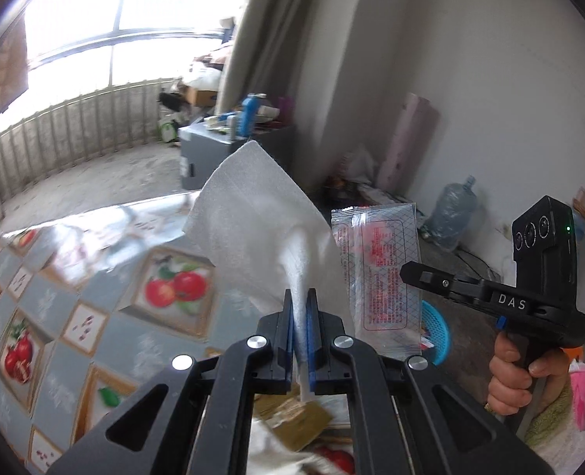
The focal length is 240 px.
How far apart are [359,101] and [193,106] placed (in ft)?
3.72

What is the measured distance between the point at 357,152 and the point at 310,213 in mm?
1522

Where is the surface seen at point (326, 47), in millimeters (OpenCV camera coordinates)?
(180, -1066, 1016)

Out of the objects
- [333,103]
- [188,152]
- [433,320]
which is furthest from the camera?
[333,103]

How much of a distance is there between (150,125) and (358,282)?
7.664ft

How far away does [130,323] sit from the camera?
228 mm

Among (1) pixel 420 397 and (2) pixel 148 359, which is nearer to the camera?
(1) pixel 420 397

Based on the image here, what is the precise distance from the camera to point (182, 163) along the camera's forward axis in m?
1.10

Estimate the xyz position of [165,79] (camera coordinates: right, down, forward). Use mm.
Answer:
(-1149, -1406, 1562)

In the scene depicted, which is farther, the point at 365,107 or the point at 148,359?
the point at 365,107

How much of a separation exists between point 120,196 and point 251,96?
974 mm

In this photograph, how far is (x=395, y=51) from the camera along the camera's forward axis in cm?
117.5

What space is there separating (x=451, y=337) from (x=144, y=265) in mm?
1120

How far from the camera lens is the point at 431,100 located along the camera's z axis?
3.979 ft

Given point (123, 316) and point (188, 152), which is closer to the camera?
point (123, 316)

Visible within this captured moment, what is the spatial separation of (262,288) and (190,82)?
1.60m

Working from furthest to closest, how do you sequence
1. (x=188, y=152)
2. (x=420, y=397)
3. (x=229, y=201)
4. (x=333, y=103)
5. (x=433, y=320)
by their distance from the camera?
(x=333, y=103)
(x=188, y=152)
(x=433, y=320)
(x=229, y=201)
(x=420, y=397)

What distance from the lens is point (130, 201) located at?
1142 millimetres

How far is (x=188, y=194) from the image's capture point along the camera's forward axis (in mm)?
443

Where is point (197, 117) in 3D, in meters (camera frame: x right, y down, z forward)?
(-0.666, -0.828, 1.418)

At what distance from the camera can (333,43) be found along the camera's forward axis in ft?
3.20

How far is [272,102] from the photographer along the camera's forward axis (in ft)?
4.03

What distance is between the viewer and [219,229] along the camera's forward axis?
0.14 m
